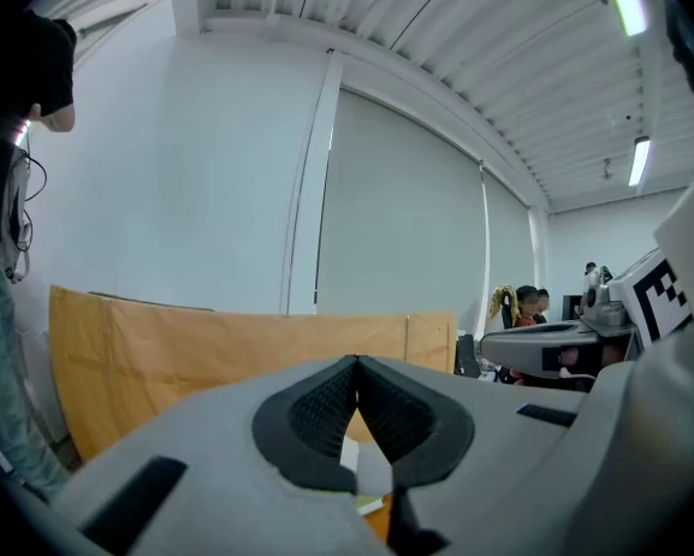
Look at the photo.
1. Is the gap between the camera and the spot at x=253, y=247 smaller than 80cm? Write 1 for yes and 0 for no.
1
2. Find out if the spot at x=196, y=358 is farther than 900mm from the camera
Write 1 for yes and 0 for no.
0
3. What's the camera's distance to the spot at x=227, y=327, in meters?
around 0.525m
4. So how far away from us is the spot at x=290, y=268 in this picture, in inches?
around 26.2in
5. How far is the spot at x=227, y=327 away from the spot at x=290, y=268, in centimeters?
around 29.7cm
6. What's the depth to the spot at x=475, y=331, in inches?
around 55.8in
